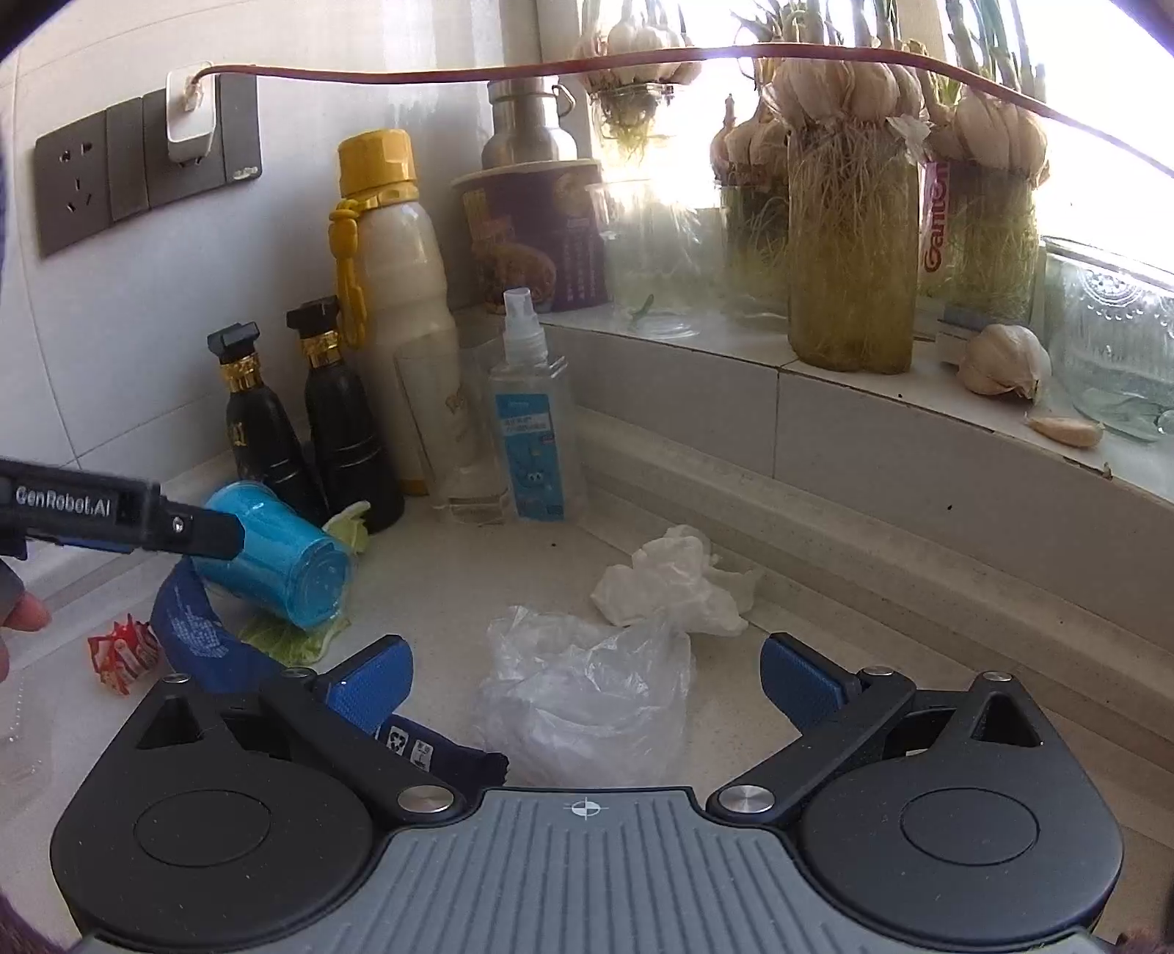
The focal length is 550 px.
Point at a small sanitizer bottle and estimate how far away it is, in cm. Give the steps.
Position in the image: (532, 389)
Edges: (494, 411), (572, 400)
Size in the image = √((572 - 494)² + (411 - 400)²) = 79 px
Real size ≈ 4.2 cm
Depth = focal length · real size / size in the image = 550 · 4.2 / 79 = 29.2 cm
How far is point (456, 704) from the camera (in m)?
0.213
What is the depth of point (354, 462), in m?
0.313
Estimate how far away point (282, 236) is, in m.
0.302
